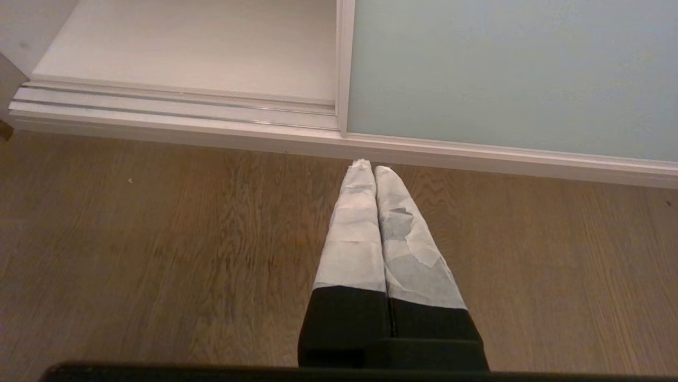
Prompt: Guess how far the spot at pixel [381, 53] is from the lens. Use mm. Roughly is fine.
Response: 564 millimeters

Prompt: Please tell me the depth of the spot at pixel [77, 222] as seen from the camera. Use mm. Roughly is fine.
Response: 749 millimeters

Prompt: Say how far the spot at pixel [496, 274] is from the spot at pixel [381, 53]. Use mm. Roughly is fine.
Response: 522 millimeters

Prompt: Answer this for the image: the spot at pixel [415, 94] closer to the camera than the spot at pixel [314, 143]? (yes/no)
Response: yes

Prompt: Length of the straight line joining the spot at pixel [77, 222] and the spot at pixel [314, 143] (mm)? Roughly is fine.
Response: 556 millimeters

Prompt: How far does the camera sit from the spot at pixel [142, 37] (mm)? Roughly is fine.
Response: 883 millimeters

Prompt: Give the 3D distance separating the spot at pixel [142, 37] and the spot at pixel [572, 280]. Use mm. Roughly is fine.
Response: 1192 millimeters

